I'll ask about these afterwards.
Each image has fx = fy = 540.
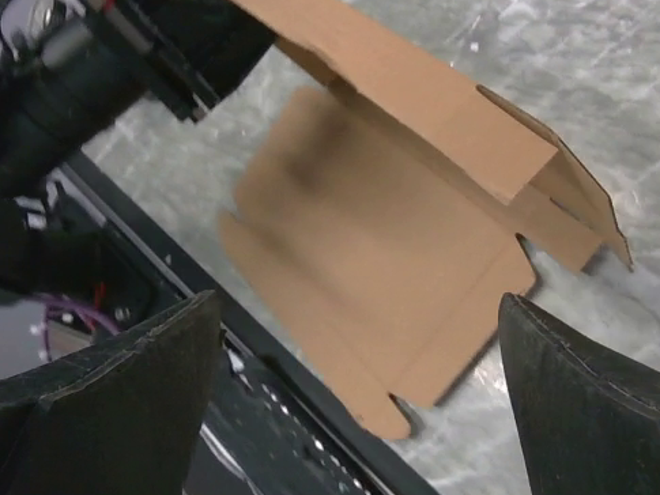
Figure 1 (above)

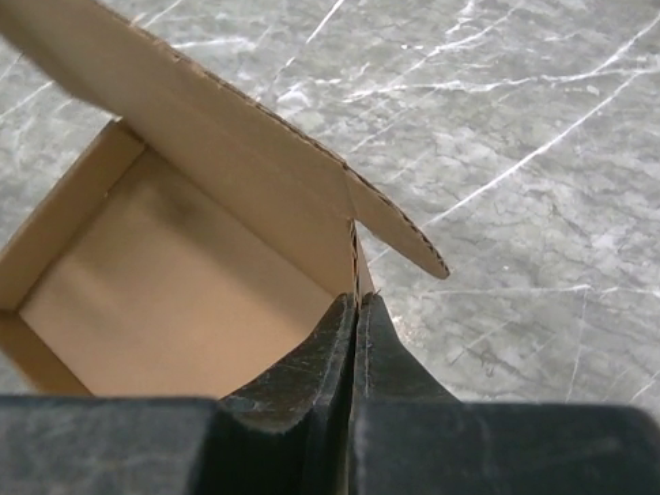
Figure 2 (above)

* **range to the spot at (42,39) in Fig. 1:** 11.9 in
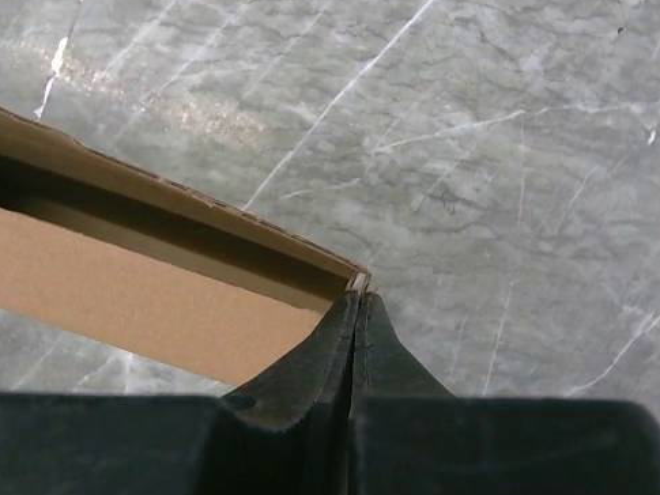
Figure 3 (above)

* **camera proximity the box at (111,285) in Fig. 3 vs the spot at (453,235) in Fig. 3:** the box at (111,285) in Fig. 3
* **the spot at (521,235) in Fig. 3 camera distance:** 12.2 in
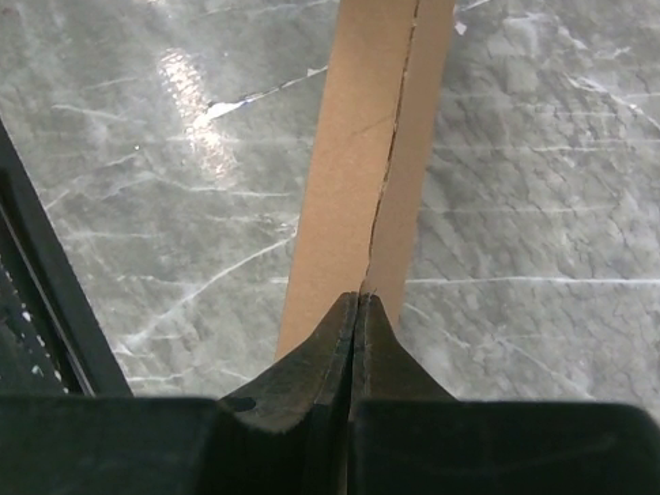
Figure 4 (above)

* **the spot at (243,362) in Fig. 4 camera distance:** 12.5 in
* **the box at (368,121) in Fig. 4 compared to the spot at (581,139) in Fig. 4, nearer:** the box at (368,121) in Fig. 4
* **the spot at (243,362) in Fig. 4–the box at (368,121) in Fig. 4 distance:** 8.0 in
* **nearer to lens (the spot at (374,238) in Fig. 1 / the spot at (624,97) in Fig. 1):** the spot at (624,97) in Fig. 1
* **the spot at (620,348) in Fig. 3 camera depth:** 12.3 in
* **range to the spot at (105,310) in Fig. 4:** 12.7 in
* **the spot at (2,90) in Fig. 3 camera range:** 11.9 in
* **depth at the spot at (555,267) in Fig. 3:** 12.2 in
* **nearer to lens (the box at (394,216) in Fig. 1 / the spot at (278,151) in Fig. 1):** the box at (394,216) in Fig. 1
